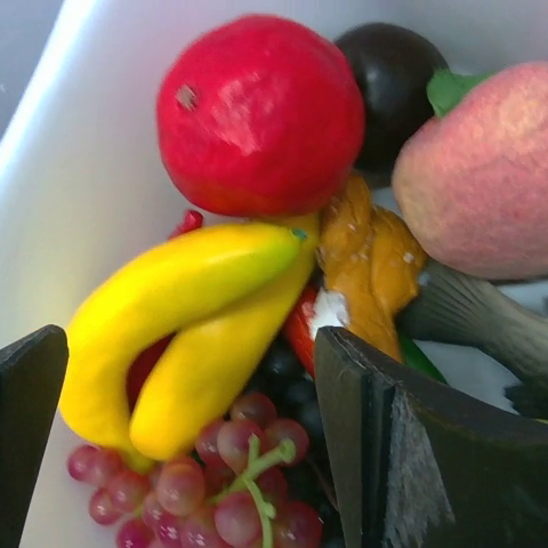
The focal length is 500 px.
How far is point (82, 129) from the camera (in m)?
0.18
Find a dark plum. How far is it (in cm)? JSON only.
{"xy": [394, 74], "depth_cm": 18.6}
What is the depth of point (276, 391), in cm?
22.1
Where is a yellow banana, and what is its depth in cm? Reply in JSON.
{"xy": [187, 314], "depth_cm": 19.4}
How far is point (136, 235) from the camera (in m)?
0.23
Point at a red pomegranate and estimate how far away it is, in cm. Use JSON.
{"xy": [259, 114], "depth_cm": 14.9}
